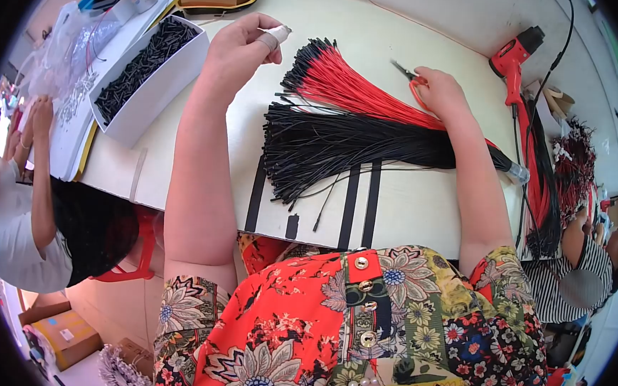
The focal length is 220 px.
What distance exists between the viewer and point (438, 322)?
145mm

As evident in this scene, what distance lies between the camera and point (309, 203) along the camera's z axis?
29.5 cm

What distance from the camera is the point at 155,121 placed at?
29.4 centimetres

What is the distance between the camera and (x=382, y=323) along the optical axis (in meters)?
0.152

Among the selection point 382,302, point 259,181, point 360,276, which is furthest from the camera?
point 259,181

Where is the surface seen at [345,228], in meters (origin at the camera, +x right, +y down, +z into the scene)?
(0.050, 0.049, 0.295)

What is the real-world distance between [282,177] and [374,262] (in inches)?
6.11

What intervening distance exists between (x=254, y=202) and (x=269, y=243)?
0.677 feet

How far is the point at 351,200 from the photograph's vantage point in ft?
0.995

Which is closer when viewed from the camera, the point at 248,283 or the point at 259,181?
the point at 248,283

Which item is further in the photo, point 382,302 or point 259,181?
point 259,181

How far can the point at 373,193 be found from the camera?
1.013 feet

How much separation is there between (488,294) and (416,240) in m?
0.149

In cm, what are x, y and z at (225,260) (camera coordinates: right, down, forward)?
(-10.9, 8.8, 26.1)

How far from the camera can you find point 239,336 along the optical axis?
164mm

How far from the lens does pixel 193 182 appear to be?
0.203m

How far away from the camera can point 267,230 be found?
0.286 meters

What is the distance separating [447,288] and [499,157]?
1.058 feet

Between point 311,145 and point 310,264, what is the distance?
152 millimetres

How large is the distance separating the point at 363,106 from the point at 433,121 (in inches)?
5.05

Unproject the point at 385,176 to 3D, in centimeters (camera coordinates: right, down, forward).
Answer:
(11.5, -2.5, 31.5)

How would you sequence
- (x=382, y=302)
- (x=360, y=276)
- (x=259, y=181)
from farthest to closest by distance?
(x=259, y=181) > (x=360, y=276) > (x=382, y=302)
